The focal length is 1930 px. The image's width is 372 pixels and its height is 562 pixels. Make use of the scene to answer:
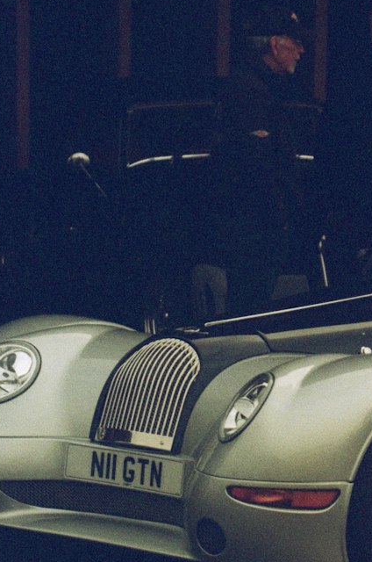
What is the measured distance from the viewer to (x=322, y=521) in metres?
6.61

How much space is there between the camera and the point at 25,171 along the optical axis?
12.9 metres

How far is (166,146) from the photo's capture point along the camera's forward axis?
11.7 meters

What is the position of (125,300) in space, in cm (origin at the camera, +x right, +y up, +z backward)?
(-36, -12, -1178)

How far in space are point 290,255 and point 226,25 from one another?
22.9 ft

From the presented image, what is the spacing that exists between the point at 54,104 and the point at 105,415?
34.0 ft

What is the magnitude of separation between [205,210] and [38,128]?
5.81 meters

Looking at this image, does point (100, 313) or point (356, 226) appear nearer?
point (356, 226)

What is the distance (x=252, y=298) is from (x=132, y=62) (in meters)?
8.43

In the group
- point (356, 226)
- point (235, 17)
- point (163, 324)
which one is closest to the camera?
point (356, 226)

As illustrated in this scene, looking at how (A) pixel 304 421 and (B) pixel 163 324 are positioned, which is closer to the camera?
(A) pixel 304 421

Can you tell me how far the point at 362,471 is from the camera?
6.65 m

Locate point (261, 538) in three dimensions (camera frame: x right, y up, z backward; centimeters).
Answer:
(26, -89, -662)

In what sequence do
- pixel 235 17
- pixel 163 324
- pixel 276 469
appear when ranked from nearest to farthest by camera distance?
1. pixel 276 469
2. pixel 163 324
3. pixel 235 17

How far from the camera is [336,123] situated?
368 inches

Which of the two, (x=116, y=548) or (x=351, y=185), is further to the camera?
(x=351, y=185)

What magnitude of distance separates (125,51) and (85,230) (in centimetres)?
502

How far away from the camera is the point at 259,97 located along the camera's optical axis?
9.74 metres

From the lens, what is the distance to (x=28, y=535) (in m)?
7.68

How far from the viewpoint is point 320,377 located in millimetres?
6753

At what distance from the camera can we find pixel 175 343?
23.5 ft

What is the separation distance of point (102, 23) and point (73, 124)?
11.2ft

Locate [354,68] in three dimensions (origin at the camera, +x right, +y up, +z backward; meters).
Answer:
(1.55, 1.95, -17.95)
